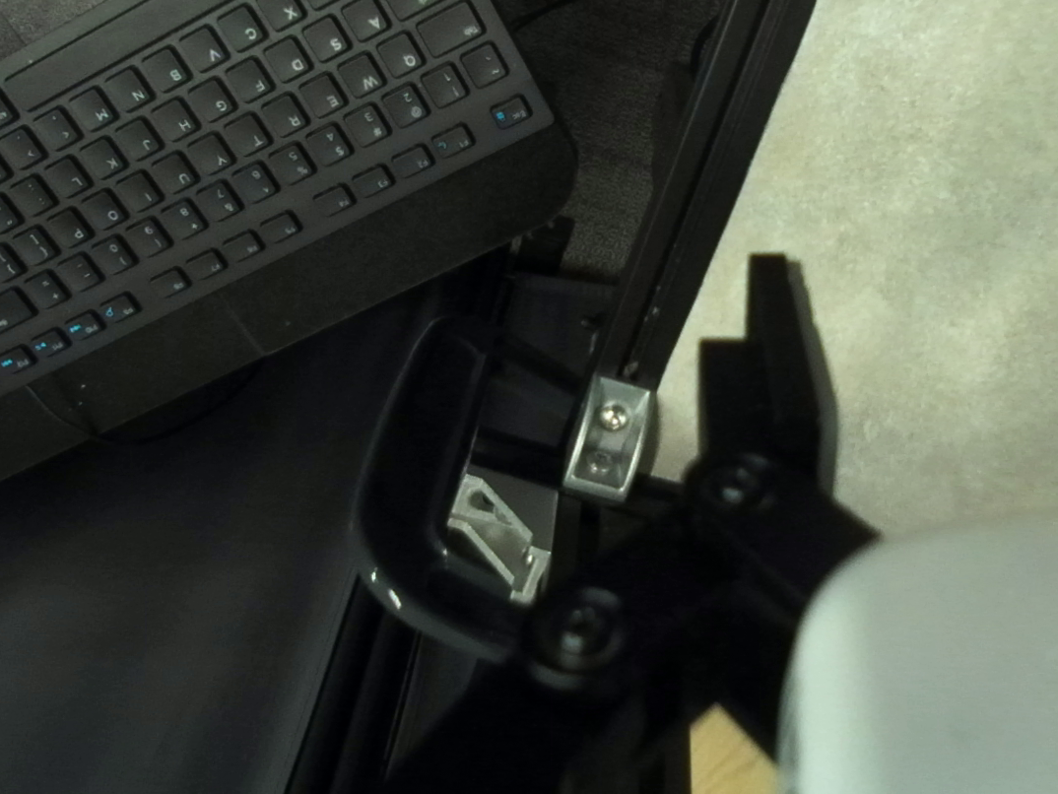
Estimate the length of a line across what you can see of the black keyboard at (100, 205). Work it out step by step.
Physical size ≈ 12.6 cm
Opposite edges: (18, 53), (160, 316)
Size in the image = sqrt((160 - 18)^2 + (316 - 53)^2) = 299 px
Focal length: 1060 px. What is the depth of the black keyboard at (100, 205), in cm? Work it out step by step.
Distance from the camera = focal length * physical size / size in the image = 1060 * 12.6 / 299 = 44.7 cm
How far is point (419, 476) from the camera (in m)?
0.357
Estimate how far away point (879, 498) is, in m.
0.340
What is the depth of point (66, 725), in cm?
63.3
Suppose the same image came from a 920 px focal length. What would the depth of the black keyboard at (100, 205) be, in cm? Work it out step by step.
Distance from the camera = focal length * physical size / size in the image = 920 * 12.6 / 299 = 38.8 cm
